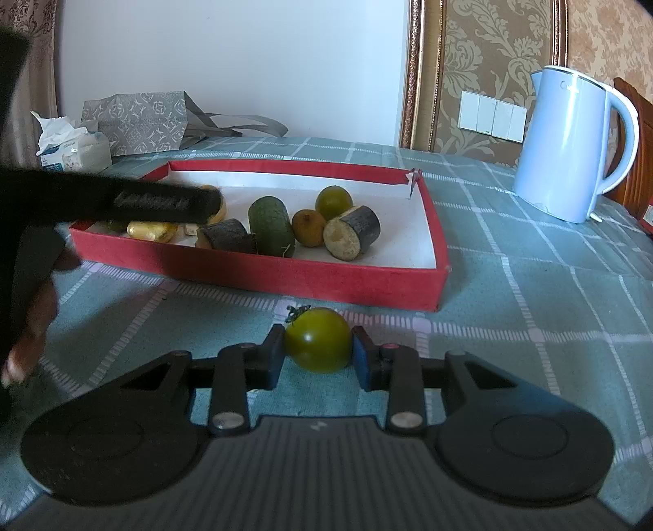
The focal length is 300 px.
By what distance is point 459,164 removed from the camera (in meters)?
0.510

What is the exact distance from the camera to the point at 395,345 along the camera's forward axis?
0.097 meters

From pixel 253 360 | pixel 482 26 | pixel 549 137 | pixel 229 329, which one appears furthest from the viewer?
pixel 482 26

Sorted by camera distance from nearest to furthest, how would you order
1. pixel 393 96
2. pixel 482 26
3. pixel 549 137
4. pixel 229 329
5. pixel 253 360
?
pixel 253 360 → pixel 229 329 → pixel 549 137 → pixel 482 26 → pixel 393 96

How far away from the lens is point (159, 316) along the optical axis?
7.19 inches

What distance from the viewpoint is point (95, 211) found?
0.328 feet

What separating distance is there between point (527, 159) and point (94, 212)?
535 millimetres

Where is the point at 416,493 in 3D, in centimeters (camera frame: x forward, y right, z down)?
(3.7, 1.6, 3.8)

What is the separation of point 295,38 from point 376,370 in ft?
2.641

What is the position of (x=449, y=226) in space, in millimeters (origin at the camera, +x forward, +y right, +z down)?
(305, 143, -35)

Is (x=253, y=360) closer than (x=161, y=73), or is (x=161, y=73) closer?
(x=253, y=360)

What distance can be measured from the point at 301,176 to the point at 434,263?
0.199m

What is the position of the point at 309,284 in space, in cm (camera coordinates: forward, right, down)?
(19.1, -0.5, 1.6)

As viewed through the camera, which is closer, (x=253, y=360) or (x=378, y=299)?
(x=253, y=360)

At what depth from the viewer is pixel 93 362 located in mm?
143

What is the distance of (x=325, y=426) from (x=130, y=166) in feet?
1.883

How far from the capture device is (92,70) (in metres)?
0.700

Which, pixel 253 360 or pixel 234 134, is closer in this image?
pixel 253 360

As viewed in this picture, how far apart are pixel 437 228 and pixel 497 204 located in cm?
22.4

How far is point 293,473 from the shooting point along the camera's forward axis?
0.139ft

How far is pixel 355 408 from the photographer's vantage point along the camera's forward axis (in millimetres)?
137

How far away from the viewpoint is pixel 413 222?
11.39 inches

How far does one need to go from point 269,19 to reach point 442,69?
452 millimetres
